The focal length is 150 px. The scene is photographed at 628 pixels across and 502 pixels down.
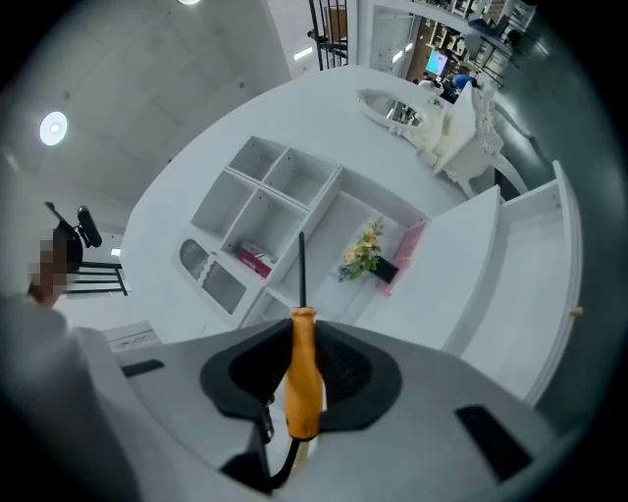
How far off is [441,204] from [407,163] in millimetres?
376

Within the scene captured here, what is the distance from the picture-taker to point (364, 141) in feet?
3.029

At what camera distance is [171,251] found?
108.5 cm

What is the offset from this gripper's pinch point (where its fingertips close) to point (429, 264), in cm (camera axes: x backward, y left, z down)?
(-34.9, -45.1, -0.3)

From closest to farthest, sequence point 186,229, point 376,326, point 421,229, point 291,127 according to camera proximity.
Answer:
point 376,326, point 421,229, point 186,229, point 291,127

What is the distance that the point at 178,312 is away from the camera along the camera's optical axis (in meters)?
1.004

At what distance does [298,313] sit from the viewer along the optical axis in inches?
4.32

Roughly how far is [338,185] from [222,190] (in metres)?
0.745

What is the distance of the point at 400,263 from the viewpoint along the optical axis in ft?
2.216

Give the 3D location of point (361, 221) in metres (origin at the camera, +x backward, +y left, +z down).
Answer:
(-0.878, -0.329, -0.183)

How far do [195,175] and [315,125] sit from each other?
1.178m

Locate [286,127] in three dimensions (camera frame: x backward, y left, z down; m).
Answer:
(-1.031, 0.187, -1.031)

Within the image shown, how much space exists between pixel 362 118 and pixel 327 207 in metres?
0.909

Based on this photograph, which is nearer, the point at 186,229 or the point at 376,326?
the point at 376,326

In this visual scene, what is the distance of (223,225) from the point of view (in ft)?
3.300

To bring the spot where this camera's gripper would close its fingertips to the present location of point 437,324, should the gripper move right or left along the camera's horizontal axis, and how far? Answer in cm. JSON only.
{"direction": "right", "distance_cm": 33.1}

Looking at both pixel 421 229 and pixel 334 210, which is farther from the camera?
pixel 334 210

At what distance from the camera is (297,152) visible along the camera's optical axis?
735mm

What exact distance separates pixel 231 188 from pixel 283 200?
505 millimetres

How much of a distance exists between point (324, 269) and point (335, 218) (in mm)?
322

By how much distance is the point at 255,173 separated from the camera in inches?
39.76

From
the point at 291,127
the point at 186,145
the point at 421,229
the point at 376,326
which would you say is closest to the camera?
the point at 376,326

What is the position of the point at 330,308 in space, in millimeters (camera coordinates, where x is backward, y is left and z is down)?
(-845, -130, 344)

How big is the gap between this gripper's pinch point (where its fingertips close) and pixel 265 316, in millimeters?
911

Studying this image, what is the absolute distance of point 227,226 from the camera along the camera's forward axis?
1001 millimetres

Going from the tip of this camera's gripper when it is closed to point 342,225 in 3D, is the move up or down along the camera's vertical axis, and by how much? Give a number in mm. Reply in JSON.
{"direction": "up", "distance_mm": 204}
